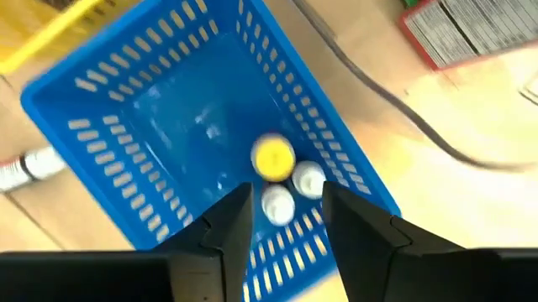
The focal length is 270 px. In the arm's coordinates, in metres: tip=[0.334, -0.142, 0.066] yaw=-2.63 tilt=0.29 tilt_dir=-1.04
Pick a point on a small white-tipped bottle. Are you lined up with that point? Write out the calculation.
Small white-tipped bottle: pixel (308, 179)
Spot straight below the gripper: (288, 179)
Error right in the image ≈ 0.011 m
Error up in the image ≈ 0.001 m
Image right, in the arm's axes = (cos(yaw), sin(yaw)) = (cos(-2.63), sin(-2.63)) = (-0.872, -0.490)
Image up, in the arm's axes = (-sin(yaw), cos(yaw)) = (0.490, -0.872)
Move = error right × image right + error up × image up = 0.011 × (-0.872, -0.490) + 0.001 × (0.490, -0.872) = (-0.009, -0.006) m
Target = tip + move = (0.334, -0.142) + (-0.009, -0.006) = (0.325, -0.148) m
Length of the move = √((-0.009)² + (-0.006)²) = 0.011 m
Lined up (within 0.02 m)? 0.011 < 0.02, so yes
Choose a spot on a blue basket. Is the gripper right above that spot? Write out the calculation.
Blue basket: pixel (154, 108)
Spot straight below the gripper: (288, 179)
Error right in the image ≈ -0.084 m
Error up in the image ≈ 0.040 m
Image right, in the arm's axes = (cos(yaw), sin(yaw)) = (cos(-2.63), sin(-2.63)) = (-0.872, -0.490)
Image up, in the arm's axes = (-sin(yaw), cos(yaw)) = (0.490, -0.872)
Move = error right × image right + error up × image up = -0.084 × (-0.872, -0.490) + 0.040 × (0.490, -0.872) = (0.093, 0.006) m
Target = tip + move = (0.334, -0.142) + (0.093, 0.006) = (0.427, -0.136) m
Length of the move = √(0.093² + 0.006²) = 0.093 m
Lined up (within 0.02 m)? 0.093 ≥ 0.02, so no
